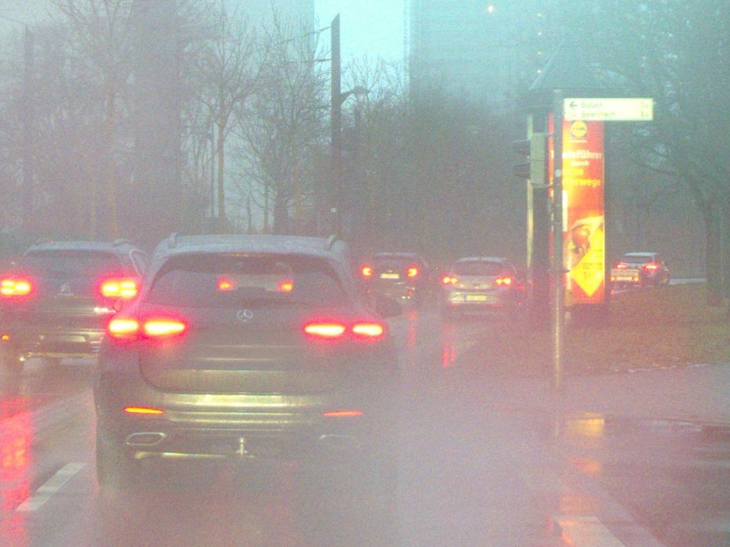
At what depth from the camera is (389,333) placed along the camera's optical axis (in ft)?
42.8

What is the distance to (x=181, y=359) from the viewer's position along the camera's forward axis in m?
13.0

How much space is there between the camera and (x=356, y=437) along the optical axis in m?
13.0

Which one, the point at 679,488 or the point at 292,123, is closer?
the point at 292,123

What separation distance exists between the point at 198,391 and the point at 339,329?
0.89m

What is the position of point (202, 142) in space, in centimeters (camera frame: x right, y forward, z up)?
(-93, 1312, 75)

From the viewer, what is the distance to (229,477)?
513 inches

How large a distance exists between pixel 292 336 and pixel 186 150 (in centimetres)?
122

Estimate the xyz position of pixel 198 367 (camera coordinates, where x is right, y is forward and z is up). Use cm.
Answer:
(-95, 1304, -53)

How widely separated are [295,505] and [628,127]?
13939 mm

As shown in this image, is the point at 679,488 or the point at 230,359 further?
the point at 679,488

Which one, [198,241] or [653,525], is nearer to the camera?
[198,241]

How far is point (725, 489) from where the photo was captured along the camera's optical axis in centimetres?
2597

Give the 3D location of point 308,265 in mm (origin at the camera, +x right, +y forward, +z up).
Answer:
(-323, 13059, 46)

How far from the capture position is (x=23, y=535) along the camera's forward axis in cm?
1289

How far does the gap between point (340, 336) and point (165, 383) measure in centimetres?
104

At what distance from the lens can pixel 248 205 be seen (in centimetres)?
1306

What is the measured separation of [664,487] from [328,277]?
13.7 meters

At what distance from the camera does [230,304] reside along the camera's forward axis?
42.6 ft

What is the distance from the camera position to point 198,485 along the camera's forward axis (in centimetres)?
1297

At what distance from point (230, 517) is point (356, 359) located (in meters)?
1.15
